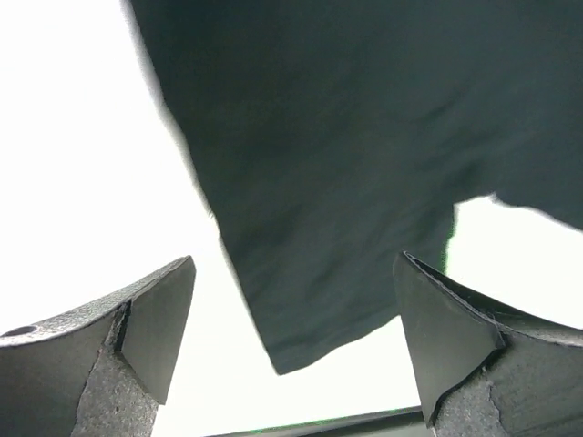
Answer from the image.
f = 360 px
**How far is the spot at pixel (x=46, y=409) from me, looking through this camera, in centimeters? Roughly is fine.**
Approximately 6 cm.

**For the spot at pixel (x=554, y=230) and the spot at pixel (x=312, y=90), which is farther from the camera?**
The spot at pixel (x=554, y=230).

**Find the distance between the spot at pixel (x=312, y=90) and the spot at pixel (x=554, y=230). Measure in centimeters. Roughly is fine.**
Approximately 33 cm.

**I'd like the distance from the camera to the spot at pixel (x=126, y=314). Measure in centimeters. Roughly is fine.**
Approximately 9 cm.

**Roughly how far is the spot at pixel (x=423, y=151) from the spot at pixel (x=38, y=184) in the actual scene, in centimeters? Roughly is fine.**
Approximately 23 cm.

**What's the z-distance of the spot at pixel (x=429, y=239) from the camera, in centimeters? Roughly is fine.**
Approximately 30 cm.

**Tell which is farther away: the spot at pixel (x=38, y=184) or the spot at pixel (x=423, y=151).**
The spot at pixel (x=423, y=151).

